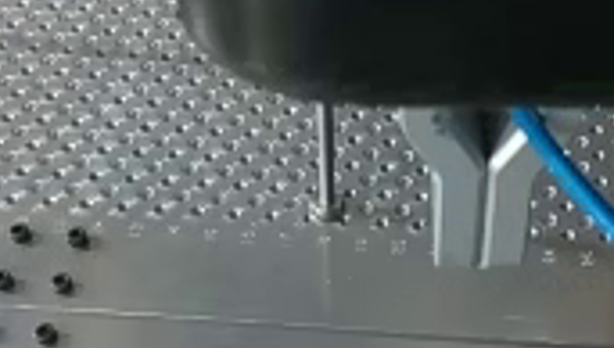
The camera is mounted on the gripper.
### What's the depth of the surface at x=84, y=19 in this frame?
It's about 70.6 centimetres away.

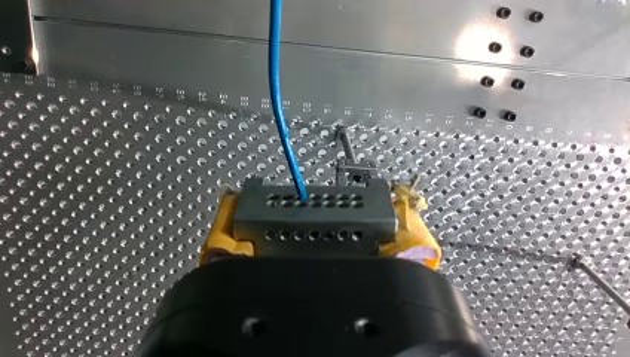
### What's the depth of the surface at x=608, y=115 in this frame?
It's about 45.0 centimetres away.

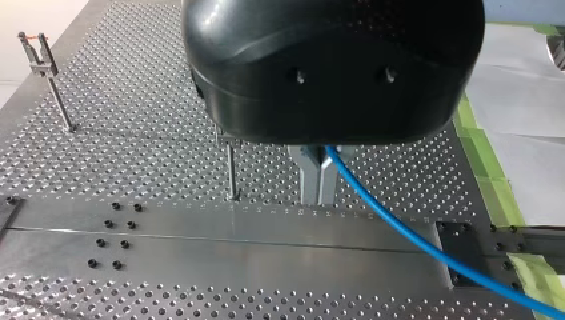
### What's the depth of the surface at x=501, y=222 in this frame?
It's about 58.8 centimetres away.

